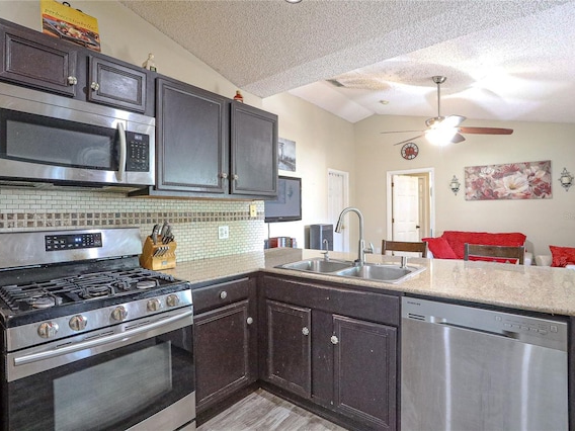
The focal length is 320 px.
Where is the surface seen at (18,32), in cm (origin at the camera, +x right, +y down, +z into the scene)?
(-120, -82, 137)

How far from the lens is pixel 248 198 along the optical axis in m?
2.58

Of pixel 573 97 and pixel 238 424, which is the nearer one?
pixel 238 424

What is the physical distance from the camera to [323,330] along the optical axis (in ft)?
6.09

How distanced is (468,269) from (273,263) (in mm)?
1252

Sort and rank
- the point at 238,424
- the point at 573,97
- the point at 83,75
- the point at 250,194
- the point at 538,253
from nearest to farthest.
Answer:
the point at 83,75
the point at 238,424
the point at 250,194
the point at 573,97
the point at 538,253

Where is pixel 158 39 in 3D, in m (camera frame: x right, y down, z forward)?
(-0.94, -1.27, 2.26)

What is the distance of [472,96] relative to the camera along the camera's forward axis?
14.0ft

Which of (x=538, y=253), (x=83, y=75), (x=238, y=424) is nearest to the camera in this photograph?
(x=83, y=75)

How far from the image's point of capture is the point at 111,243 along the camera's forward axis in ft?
6.28

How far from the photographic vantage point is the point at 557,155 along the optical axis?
4781 millimetres

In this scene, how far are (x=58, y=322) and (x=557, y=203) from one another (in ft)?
20.0

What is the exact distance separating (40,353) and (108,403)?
0.39 metres

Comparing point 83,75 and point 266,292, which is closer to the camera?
point 83,75

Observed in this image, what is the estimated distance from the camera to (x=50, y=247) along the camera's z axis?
166cm

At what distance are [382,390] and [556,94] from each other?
150 inches

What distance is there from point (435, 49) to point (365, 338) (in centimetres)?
261

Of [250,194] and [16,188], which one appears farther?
[250,194]

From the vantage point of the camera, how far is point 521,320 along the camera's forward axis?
1300 mm

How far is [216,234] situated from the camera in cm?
260

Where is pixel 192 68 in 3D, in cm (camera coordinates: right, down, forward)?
(-75, -116, 246)

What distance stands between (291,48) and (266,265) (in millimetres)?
1571

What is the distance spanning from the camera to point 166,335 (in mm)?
1542
